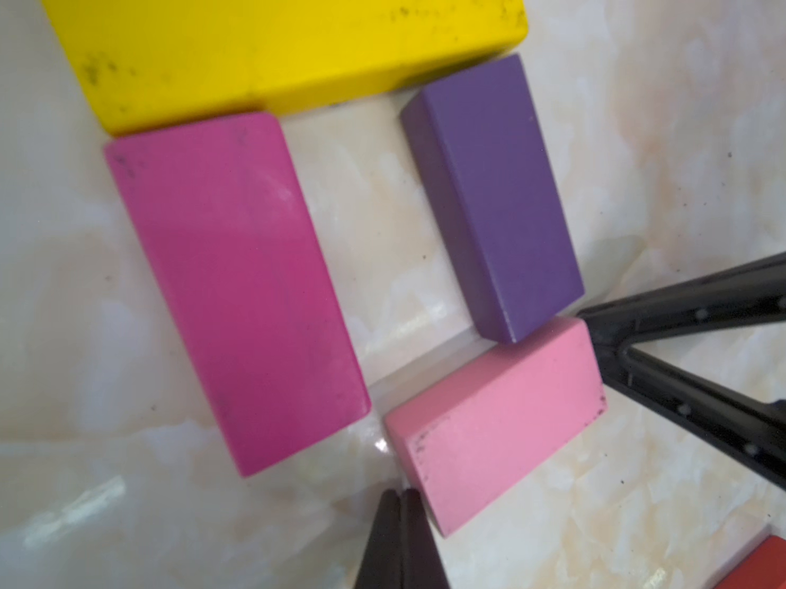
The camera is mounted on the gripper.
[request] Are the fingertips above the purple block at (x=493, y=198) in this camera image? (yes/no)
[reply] No.
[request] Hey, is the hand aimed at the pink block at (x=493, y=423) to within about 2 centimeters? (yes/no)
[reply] No
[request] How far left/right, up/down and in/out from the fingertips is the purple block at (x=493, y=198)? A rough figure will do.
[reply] Should be 2 centimeters right, 7 centimeters up and 2 centimeters forward.
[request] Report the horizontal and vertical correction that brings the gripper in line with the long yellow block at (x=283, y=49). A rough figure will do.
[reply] 2 centimeters left and 10 centimeters up.
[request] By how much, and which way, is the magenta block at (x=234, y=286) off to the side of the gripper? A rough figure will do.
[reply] 3 centimeters left or so.
